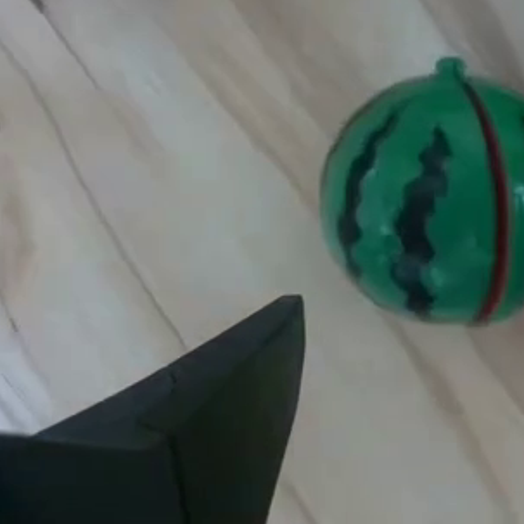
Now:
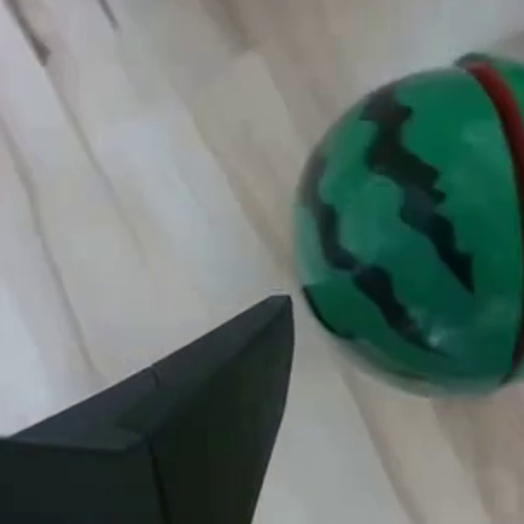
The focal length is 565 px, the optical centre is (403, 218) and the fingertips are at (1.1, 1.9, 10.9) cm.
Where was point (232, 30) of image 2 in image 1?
out of view
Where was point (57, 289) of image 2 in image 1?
[87, 195]
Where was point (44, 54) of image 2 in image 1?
[41, 5]
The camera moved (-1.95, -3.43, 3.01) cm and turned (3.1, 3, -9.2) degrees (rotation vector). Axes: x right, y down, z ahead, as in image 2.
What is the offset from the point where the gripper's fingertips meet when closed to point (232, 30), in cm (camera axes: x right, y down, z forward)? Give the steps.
Match in image 1: out of view, so can't triangulate
Estimated depth ≈ 14.1 cm
Right of the camera = (x - centre x) * depth / focal length = (232 - 403) * 14.1 / 565 = -4.3 cm
Down from the camera = (y - centre y) * depth / focal length = (30 - 218) * 14.1 / 565 = -4.7 cm
From the fingertips = (right, down, depth) - fingertips = (-4.3, -4.7, 14.1) - (1.1, 1.9, 10.9) = (-5.4, -6.6, 3.2) cm
Between the fingers? no
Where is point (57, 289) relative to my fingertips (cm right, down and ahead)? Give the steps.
Match in image 1: (87, 195)
Lens distortion: small
Without the rotation = (87, 195) rotated by (-3.1, -3, 9.2) degrees = (54, 171)
Disparity in y = 171 - 289 = -118 px
Pixels from centre = 171 - 218 = -47 px
Depth = (focal length * move down - pixels from centre * move ahead) / disparity = (565 * (-3.43) - (-47) * 3.01) / (-118) = (-1937.95 - (-141.47)) / (-118) = -1796.48 / (-118) = 15.2 cm
Right of the camera ≈ -9.4 cm
Down from the camera ≈ 2.0 cm
From the fingertips = (right, down, depth) - fingertips = (-9.4, 2.0, 15.2) - (1.1, 1.9, 10.9) = (-10.5, 0.1, 4.3) cm
Between the fingers? no
